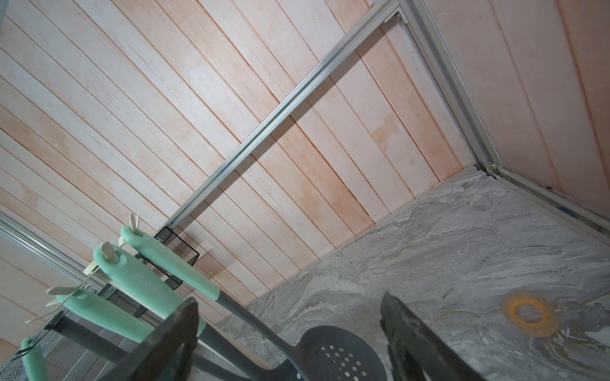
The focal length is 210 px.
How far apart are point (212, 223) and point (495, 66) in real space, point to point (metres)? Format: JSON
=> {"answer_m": 0.732}
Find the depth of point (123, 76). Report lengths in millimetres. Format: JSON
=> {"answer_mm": 521}
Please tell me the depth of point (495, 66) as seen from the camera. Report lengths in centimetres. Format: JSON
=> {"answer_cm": 33.3}
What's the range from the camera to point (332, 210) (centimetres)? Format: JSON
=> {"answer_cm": 60.8}
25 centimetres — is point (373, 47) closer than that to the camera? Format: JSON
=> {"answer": false}
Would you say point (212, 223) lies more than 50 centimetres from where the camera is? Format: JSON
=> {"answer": true}
